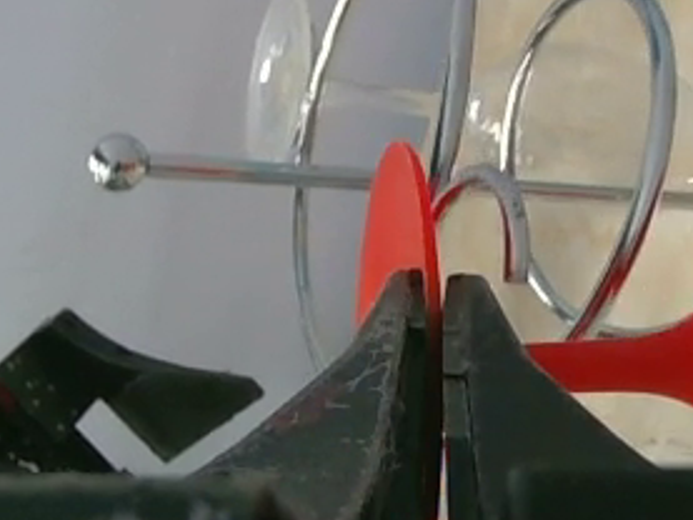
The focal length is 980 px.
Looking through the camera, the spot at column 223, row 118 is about 819 millimeters away.
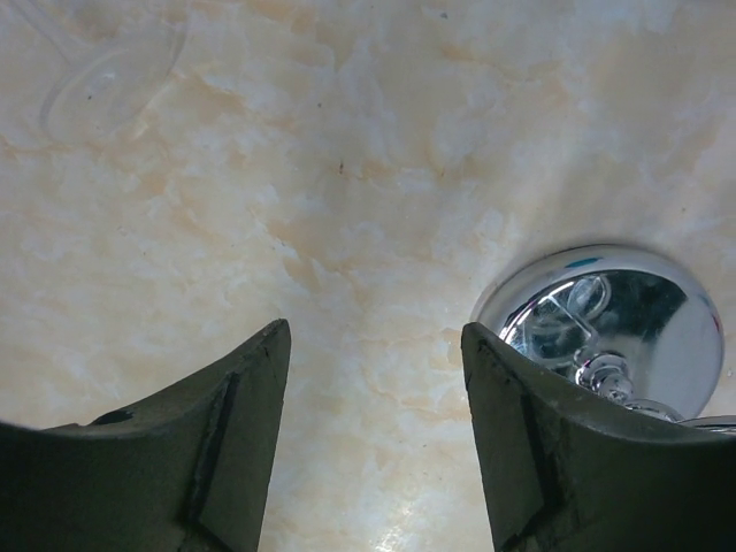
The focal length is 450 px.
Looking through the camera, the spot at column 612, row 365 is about 260 millimeters away.
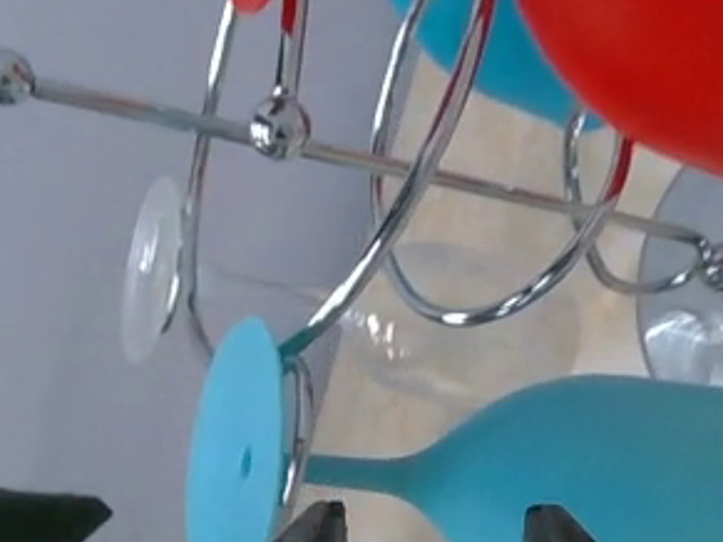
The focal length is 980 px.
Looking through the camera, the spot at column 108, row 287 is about 776 millimeters away.
